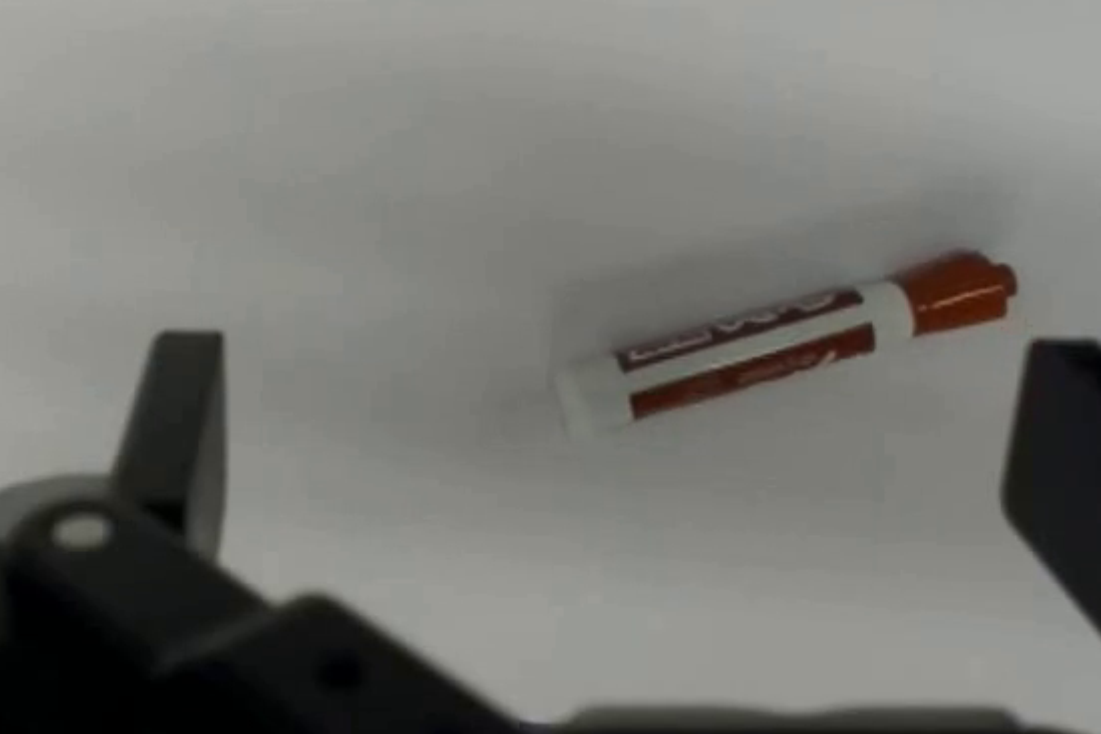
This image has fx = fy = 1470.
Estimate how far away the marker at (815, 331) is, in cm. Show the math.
Actual size ≈ 12.1 cm
Opposite edges: (561, 404), (1015, 275)
Size in pixels = sqrt((1015 - 561)^2 + (404 - 275)^2) = 472 px
Distance = focal length * actual size / size in pixels = 1470 * 12.1 / 472 = 37.7 cm
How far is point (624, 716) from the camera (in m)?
0.438
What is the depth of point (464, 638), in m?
0.422
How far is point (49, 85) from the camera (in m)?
0.347
